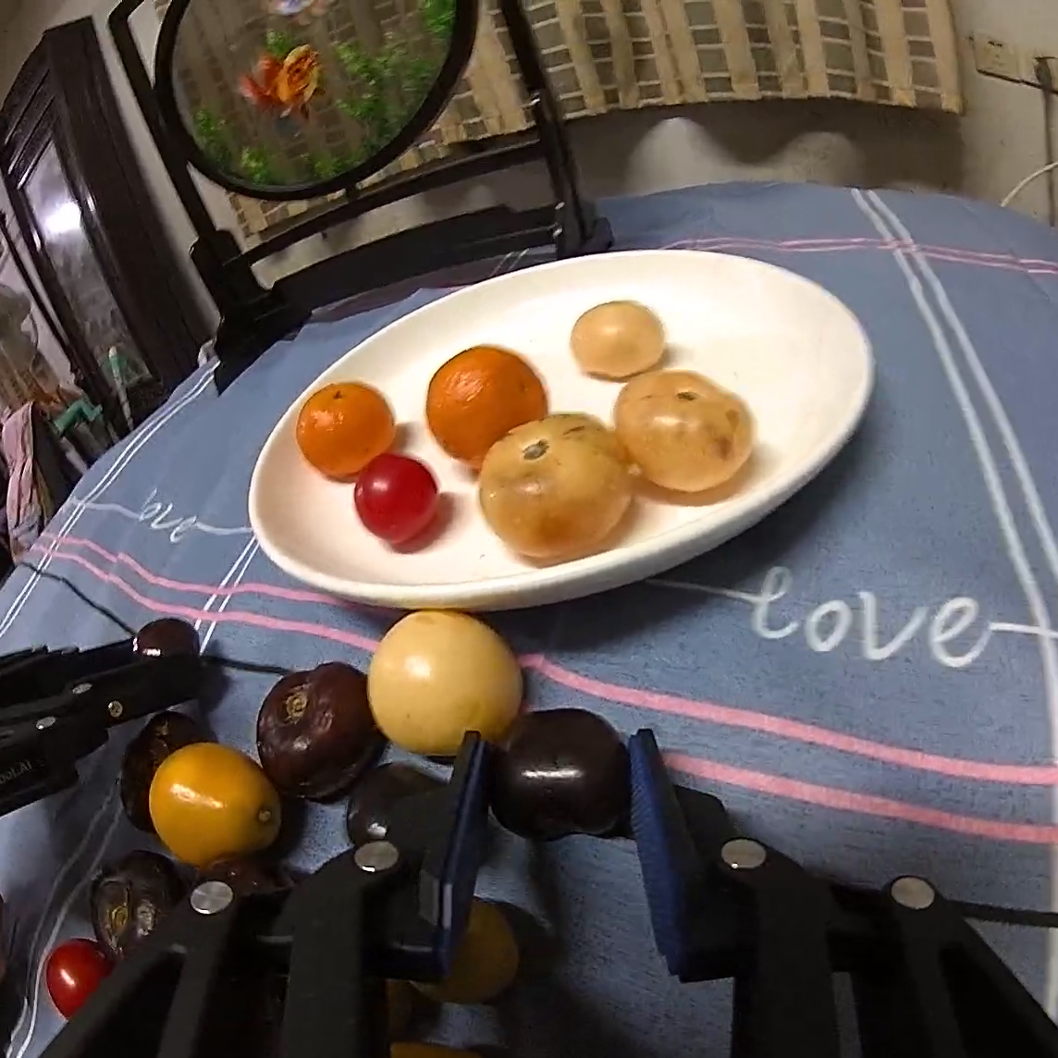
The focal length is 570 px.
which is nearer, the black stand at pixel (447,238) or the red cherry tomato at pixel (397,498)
The red cherry tomato.

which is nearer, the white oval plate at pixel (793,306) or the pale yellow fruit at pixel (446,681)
The pale yellow fruit.

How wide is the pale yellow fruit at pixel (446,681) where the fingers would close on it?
~4.0 centimeters.

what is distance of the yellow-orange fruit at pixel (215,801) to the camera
~12.2 centimeters.

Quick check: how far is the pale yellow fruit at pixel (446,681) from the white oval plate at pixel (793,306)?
~20.9 centimeters.

